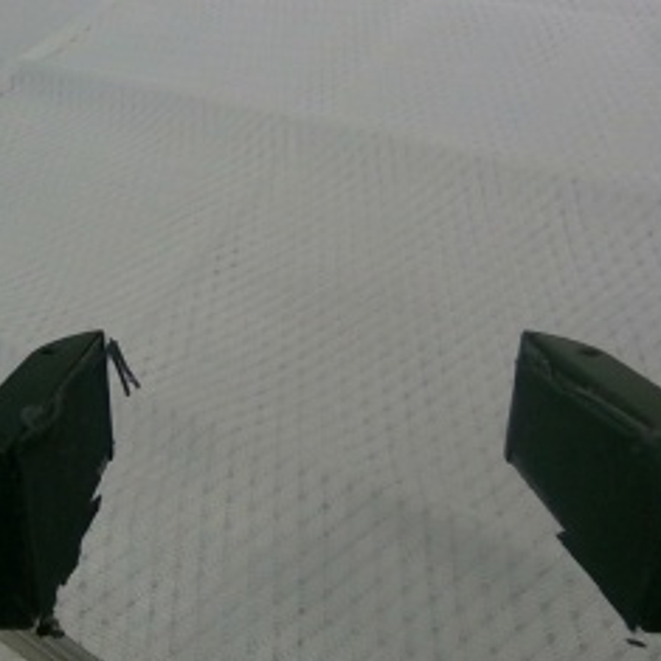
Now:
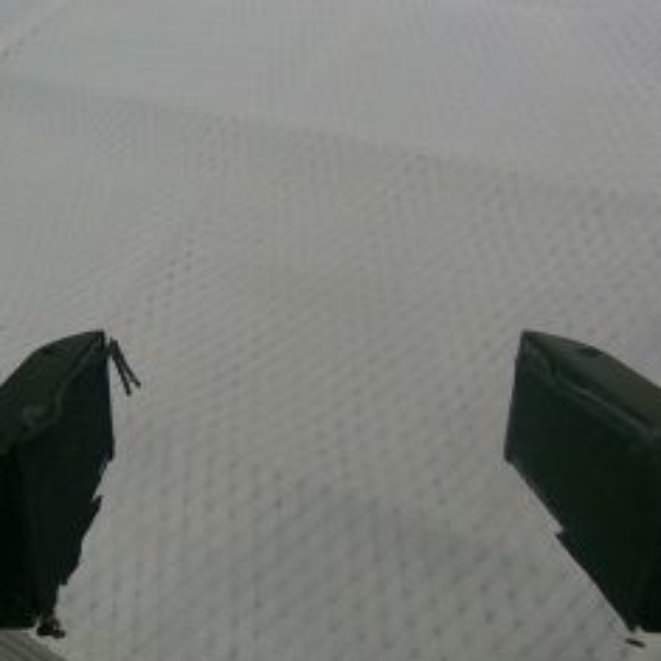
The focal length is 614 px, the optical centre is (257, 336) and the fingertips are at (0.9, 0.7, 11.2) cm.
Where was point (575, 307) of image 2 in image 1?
[641, 318]
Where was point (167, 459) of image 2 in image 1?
[210, 457]
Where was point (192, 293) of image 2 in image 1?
[238, 290]
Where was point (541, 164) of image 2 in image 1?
[605, 170]
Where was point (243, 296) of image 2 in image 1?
[289, 295]
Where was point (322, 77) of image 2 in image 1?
[375, 77]
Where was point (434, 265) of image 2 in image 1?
[489, 270]
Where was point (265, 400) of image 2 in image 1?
[312, 400]
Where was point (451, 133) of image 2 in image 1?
[509, 136]
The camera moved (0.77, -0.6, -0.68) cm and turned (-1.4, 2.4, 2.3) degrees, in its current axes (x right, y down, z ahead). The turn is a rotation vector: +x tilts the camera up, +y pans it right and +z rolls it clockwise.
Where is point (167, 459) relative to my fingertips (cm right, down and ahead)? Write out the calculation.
Same point in image 1: (210, 457)
Lens distortion: small
Without the rotation = (210, 457) rotated by (1.4, -2.4, -2.3) degrees = (189, 444)
Disparity in x = 189 - 167 = 22 px
Pixels from centre = 189 - 257 = -68 px
Depth = (focal length · move right - pixels from centre · move ahead) / disparity = (614 · 0.77 - (-68) · (-0.68)) / 22 = (472.78 - 46.24) / 22 = 426.54 / 22 = 19.4 cm
Right of the camera = (x - centre x) · depth / focal length = (167 - 257) · 19.4 / 614 = -2.8 cm
Down from the camera = (y - centre y) · depth / focal length = (459 - 336) · 19.4 / 614 = 3.9 cm
Offset = (right, down, depth) - fingertips = (-2.8, 3.9, 19.4) - (0.9, 0.7, 11.2) = (-3.7, 3.2, 8.2) cm
Would closing now pinch that exact spot? no
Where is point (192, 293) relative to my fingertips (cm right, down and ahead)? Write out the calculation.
Same point in image 1: (238, 290)
Lens distortion: small
Without the rotation = (238, 290) rotated by (1.4, -2.4, -2.3) degrees = (210, 276)
Disparity in x = 210 - 192 = 18 px
Pixels from centre = 210 - 257 = -47 px
Depth = (focal length · move right - pixels from centre · move ahead) / disparity = (614 · 0.77 - (-47) · (-0.68)) / 18 = (472.78 - 31.96) / 18 = 440.82 / 18 = 24.5 cm
Right of the camera = (x - centre x) · depth / focal length = (192 - 257) · 24.5 / 614 = -2.6 cm
Down from the camera = (y - centre y) · depth / focal length = (293 - 336) · 24.5 / 614 = -1.7 cm
Offset = (right, down, depth) - fingertips = (-2.6, -1.7, 24.5) - (0.9, 0.7, 11.2) = (-3.5, -2.4, 13.3) cm
Would closing now pinch that exact spot? no
